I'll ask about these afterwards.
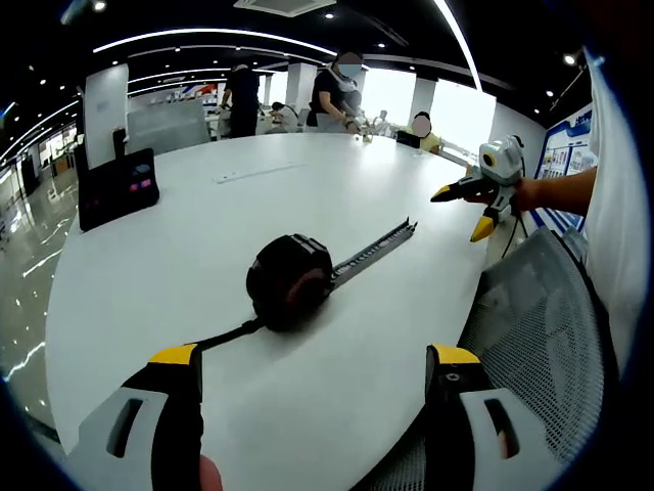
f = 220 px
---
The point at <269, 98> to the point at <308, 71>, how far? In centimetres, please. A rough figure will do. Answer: 165
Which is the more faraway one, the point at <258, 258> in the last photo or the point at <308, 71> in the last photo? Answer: point at <308, 71> in the last photo
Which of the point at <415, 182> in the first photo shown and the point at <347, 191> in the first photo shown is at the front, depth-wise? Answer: point at <347, 191> in the first photo shown
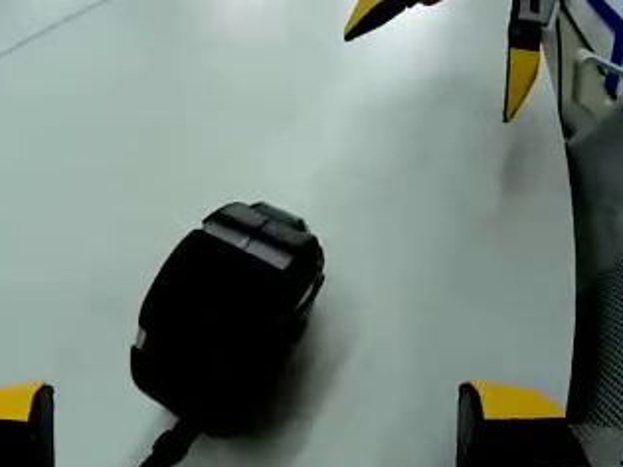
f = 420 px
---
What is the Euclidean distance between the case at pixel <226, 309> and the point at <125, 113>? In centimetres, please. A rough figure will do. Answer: 25
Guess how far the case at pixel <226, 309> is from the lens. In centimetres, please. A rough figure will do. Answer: 12
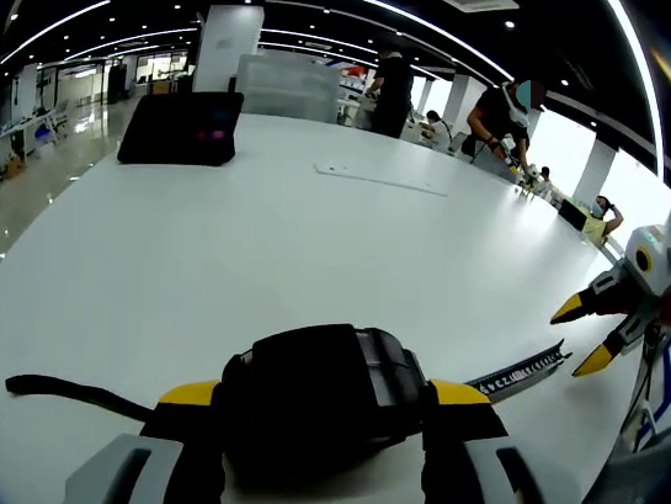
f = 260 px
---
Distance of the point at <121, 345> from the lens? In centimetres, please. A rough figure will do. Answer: 13
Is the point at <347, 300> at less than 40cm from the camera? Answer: yes
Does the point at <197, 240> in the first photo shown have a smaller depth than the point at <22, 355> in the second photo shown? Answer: no
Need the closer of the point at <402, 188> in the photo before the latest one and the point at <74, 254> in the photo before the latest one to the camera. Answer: point at <74, 254> in the photo before the latest one
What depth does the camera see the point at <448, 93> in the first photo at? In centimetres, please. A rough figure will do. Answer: 369
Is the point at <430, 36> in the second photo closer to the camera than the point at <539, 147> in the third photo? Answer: yes
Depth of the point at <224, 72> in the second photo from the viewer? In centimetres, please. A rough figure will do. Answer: 36
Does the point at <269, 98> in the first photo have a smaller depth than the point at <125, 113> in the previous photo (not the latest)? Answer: no
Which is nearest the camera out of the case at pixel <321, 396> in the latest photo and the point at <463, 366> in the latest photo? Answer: case at pixel <321, 396> in the latest photo
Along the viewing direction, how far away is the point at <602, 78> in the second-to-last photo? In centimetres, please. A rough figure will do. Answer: 238
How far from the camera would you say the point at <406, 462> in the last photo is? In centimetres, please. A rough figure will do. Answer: 12
